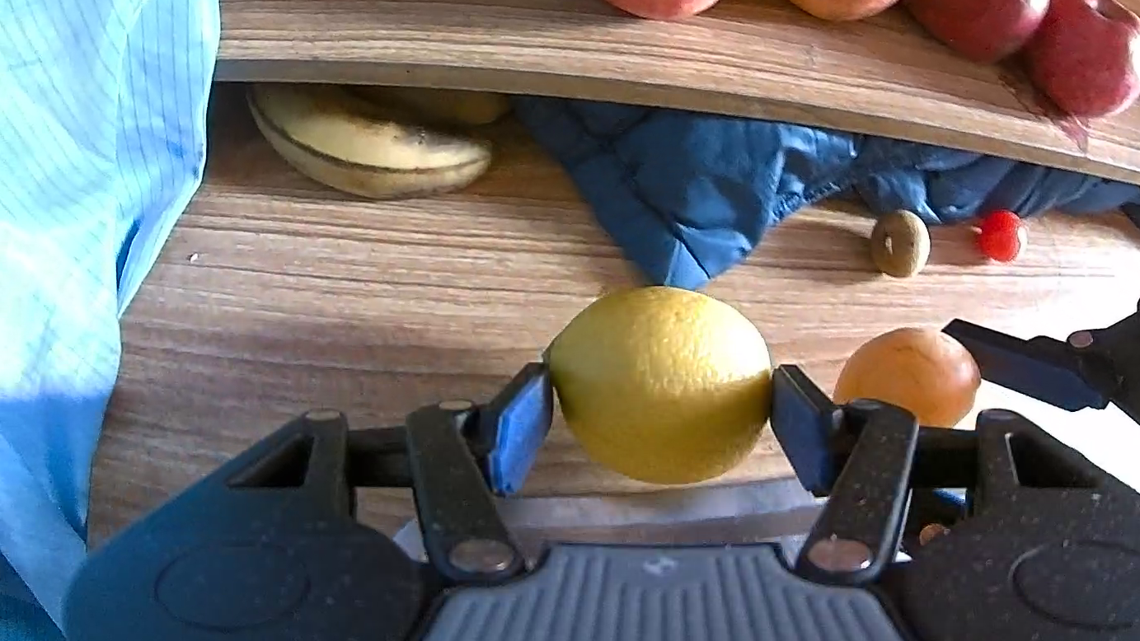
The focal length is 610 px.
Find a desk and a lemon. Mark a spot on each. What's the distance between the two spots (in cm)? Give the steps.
Desk: pixel (326, 319), depth ~ 19.5 cm
Lemon: pixel (660, 385), depth ~ 13.3 cm
Gap across the image ~ 12.1 cm
Depth gap = 19.5 - 13.3 = 6.2 cm
Distance = sqrt(gap across the image**2 + depth gap**2) = sqrt(12.1**2 + 6.2**2) = 13.6 cm
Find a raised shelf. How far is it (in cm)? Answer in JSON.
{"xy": [574, 39], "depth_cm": 19.5}
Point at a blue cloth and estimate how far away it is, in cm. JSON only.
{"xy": [697, 187], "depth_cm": 22.3}
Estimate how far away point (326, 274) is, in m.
0.203
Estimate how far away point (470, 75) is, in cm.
18.4
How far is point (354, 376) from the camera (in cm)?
18.8
